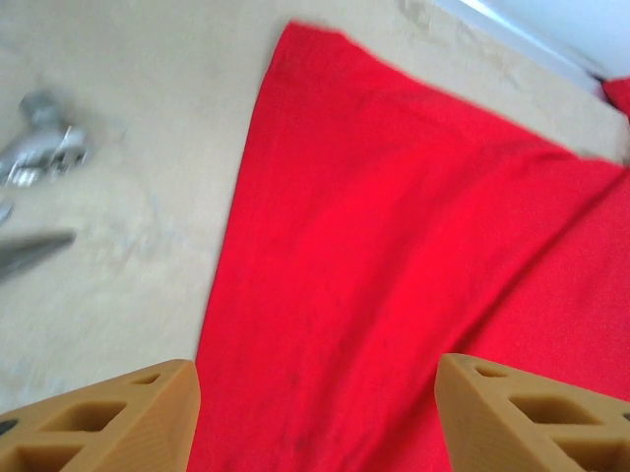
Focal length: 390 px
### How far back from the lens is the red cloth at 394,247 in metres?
0.266

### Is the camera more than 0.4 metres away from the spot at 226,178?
no

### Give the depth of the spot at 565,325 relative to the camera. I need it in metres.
0.309

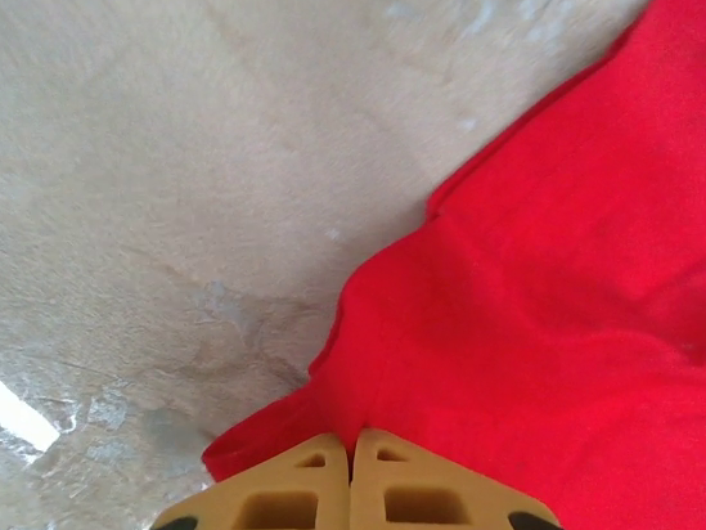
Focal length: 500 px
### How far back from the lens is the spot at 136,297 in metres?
0.104

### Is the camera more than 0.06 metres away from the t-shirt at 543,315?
yes

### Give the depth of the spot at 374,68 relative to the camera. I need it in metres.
0.117

